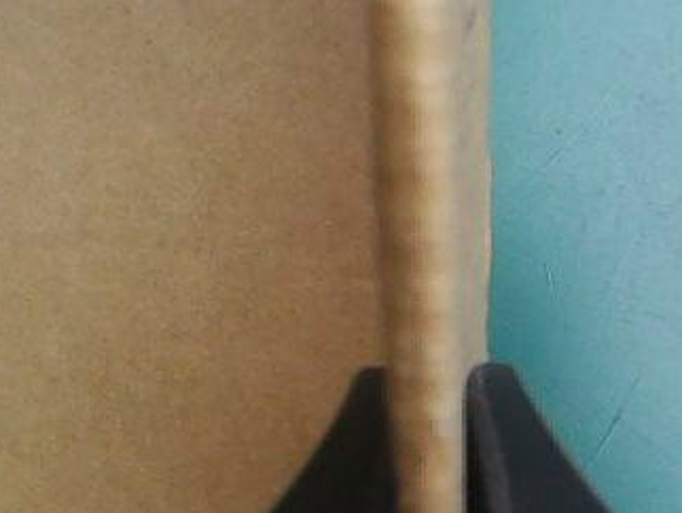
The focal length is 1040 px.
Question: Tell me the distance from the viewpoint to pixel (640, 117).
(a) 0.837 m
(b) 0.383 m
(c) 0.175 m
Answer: b

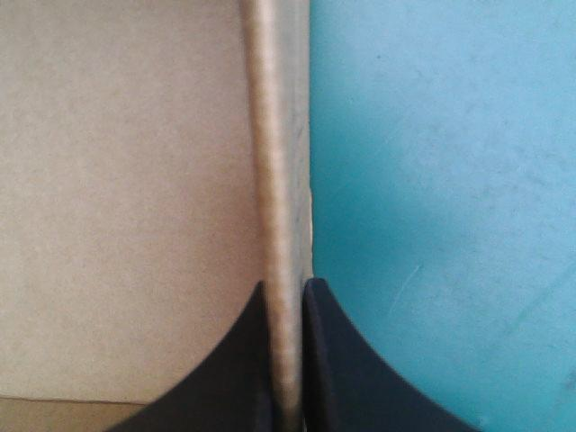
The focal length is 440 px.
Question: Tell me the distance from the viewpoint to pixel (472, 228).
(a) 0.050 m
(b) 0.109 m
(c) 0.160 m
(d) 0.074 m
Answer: c

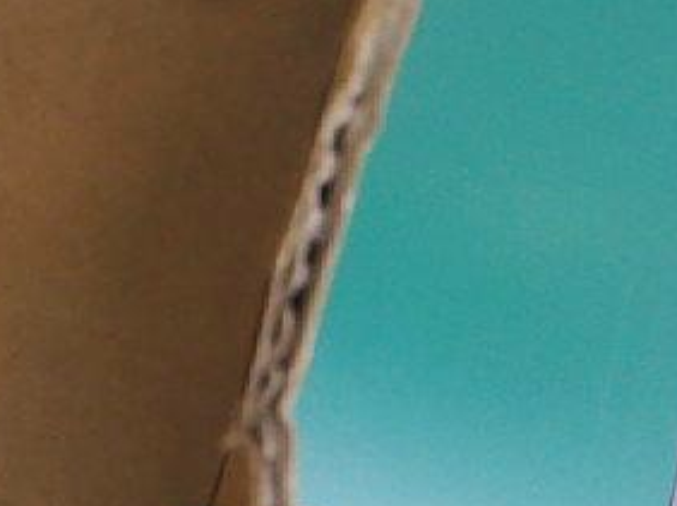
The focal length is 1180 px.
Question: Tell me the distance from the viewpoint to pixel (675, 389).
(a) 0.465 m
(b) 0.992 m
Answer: a

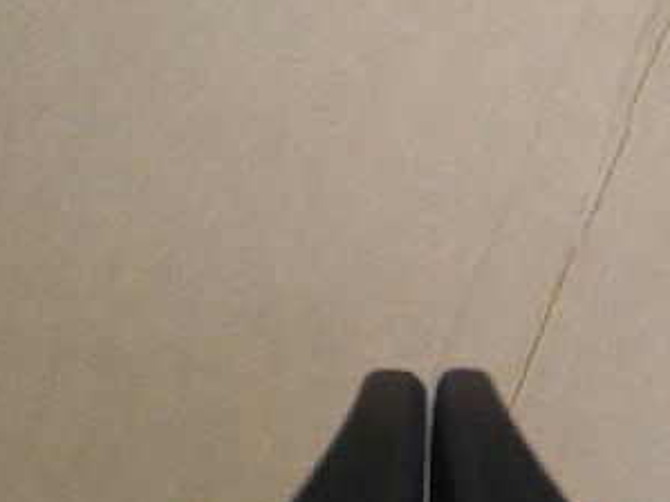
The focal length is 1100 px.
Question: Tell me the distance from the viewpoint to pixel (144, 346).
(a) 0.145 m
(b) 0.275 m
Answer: b

